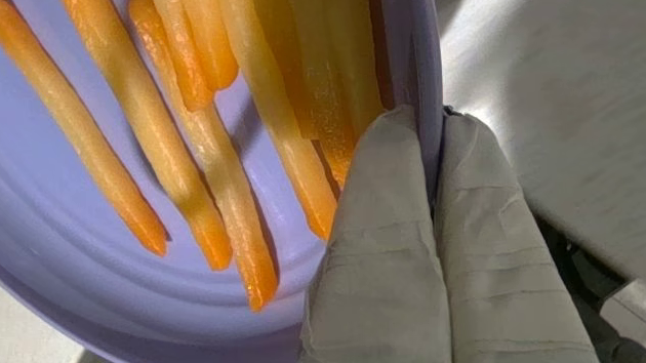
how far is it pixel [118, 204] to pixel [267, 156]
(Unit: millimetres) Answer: 57
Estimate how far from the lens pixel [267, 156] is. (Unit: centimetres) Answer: 17.0
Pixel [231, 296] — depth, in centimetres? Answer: 19.5
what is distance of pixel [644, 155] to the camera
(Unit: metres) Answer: 0.212
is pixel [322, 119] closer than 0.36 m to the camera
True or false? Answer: true
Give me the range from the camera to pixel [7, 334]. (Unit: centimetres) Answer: 42.6
